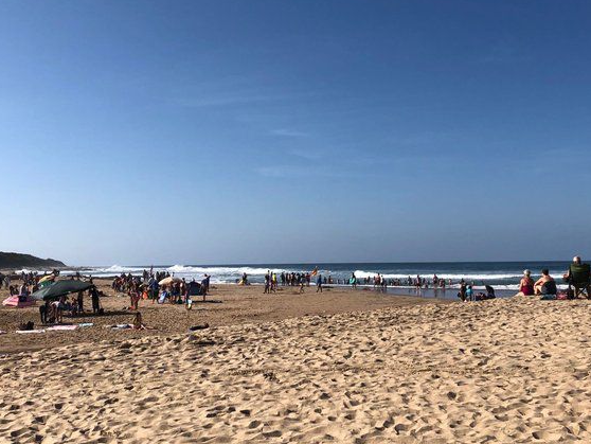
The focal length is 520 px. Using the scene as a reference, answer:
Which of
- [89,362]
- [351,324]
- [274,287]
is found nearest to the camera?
[89,362]

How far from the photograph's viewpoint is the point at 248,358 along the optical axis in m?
9.45

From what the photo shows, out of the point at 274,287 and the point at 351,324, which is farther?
the point at 274,287

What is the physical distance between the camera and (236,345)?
35.5ft

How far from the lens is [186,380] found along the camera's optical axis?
795 cm

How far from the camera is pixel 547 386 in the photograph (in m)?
6.37

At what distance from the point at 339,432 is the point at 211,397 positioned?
228 cm

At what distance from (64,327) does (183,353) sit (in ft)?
29.6

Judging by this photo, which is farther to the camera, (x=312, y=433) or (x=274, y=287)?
(x=274, y=287)

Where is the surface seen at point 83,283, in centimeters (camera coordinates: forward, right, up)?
(1920, -770, -227)

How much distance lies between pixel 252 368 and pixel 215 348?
7.37 ft

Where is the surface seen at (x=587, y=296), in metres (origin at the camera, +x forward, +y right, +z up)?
(16.76, 9.63, -2.47)

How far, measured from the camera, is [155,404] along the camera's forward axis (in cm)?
672

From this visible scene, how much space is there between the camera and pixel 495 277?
6647cm

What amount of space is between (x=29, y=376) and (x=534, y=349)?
8564mm

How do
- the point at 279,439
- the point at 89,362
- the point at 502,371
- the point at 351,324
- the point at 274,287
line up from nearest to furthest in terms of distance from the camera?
the point at 279,439 → the point at 502,371 → the point at 89,362 → the point at 351,324 → the point at 274,287

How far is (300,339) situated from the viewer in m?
11.3

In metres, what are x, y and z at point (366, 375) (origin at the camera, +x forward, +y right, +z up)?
(7.67, 1.07, -2.30)

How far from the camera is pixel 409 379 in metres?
7.22

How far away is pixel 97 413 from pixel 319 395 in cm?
275

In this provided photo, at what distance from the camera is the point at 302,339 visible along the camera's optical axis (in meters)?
11.3

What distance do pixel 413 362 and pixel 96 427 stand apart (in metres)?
4.81

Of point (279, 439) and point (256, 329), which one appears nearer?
point (279, 439)
